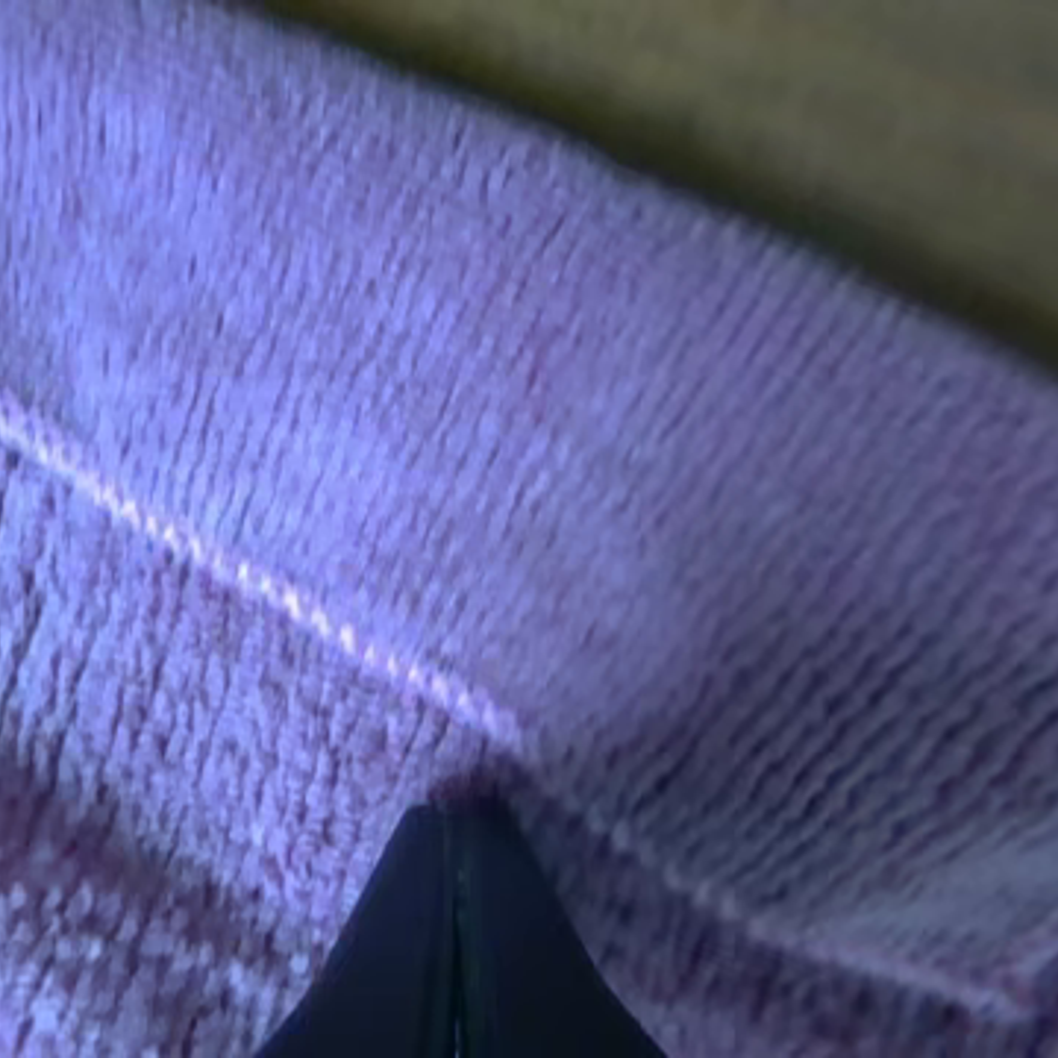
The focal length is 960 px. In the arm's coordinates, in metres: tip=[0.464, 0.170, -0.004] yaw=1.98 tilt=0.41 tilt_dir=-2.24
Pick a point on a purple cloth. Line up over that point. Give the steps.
Purple cloth: at (195, 459)
Going straight down, the gripper lands at: (447, 864)
Gap right in the image ≈ -0.025 m
Gap up in the image ≈ 0.041 m
Image right, in the arm's axes = (cos(yaw), sin(yaw)) = (cos(1.98), sin(1.98)) = (-0.398, 0.917)
Image up, in the arm's axes = (-sin(yaw), cos(yaw)) = (-0.917, -0.398)
Move = gap right * image right + gap up * image up = -0.025 * (-0.398, 0.917) + 0.041 * (-0.917, -0.398) = (-0.028, -0.039) m
Goal = tip + move = (0.464, 0.170) + (-0.028, -0.039) = (0.436, 0.131) m
Length of the move = sqrt((-0.028)^2 + (-0.039)^2) = 0.048 m
Lined up to begin with (within 0.02 m)? 0.048 >= 0.02, so no
